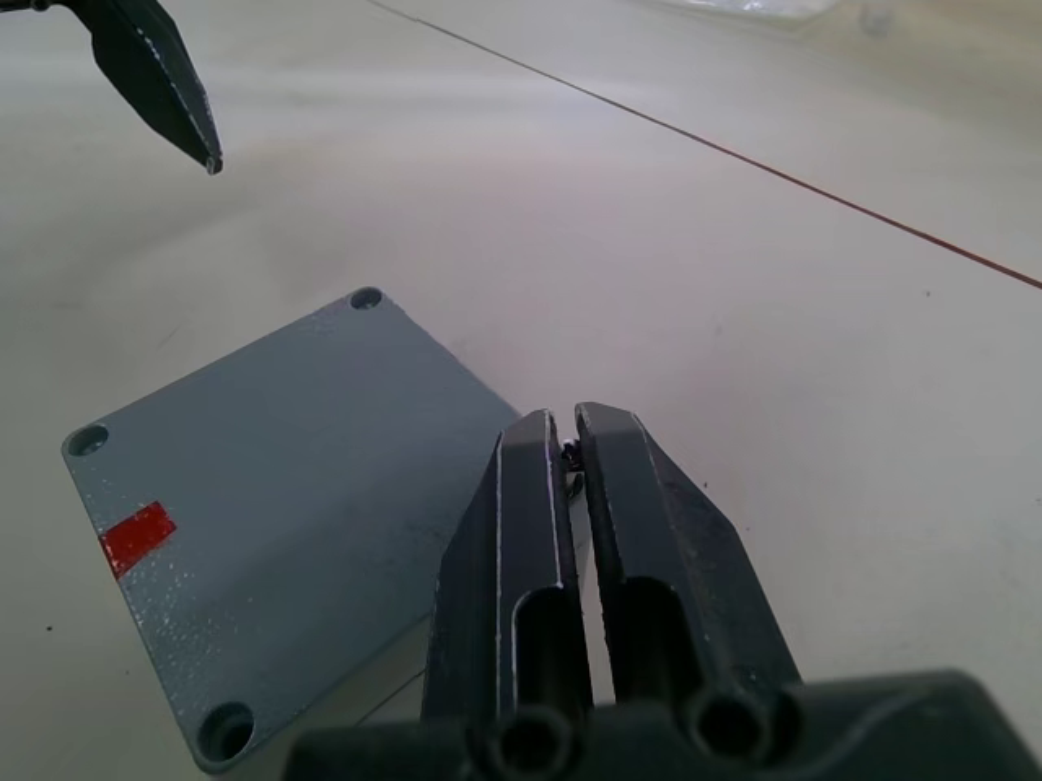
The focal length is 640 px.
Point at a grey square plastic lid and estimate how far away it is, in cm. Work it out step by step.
Location: (277, 500)
Edges: (130, 610), (514, 418)
Apparent size = √((514 - 130)² + (610 - 418)²) = 429 px
Physical size ≈ 6.6 cm
Distance = focal length · physical size / apparent size = 640 · 6.6 / 429 = 9.8 cm
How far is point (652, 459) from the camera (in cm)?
8.1
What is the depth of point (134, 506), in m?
0.10
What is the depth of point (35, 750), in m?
0.12
